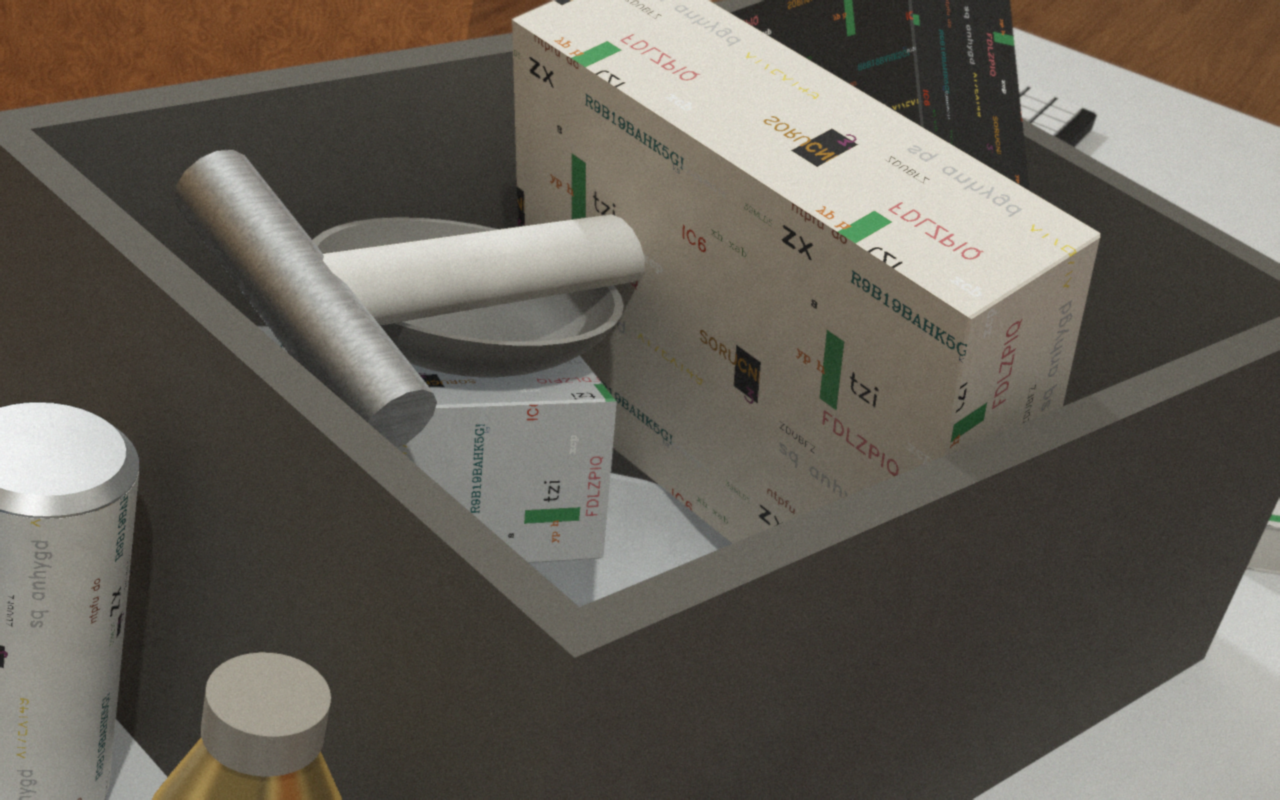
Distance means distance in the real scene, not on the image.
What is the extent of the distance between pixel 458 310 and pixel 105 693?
0.163 meters

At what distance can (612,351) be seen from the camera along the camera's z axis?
74.7 centimetres

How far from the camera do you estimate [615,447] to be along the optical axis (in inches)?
30.65

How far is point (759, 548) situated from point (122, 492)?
0.180 m

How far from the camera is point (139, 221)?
696 millimetres

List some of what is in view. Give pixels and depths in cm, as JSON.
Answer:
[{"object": "hammer", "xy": [383, 283], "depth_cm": 61.9}]

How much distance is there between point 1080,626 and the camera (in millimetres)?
710

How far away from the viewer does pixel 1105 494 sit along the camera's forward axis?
0.660 m

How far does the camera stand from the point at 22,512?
0.545 meters

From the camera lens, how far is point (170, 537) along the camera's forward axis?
613 mm

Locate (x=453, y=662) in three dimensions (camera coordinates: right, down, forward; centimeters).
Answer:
(-4.8, 6.8, 51.8)

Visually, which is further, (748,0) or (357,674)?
(748,0)

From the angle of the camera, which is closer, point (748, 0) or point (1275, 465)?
point (1275, 465)

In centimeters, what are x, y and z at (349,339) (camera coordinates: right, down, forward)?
(-8.5, -1.8, 58.8)

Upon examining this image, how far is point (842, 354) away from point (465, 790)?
19.5cm

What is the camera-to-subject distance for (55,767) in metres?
0.600

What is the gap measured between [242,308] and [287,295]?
16.1cm
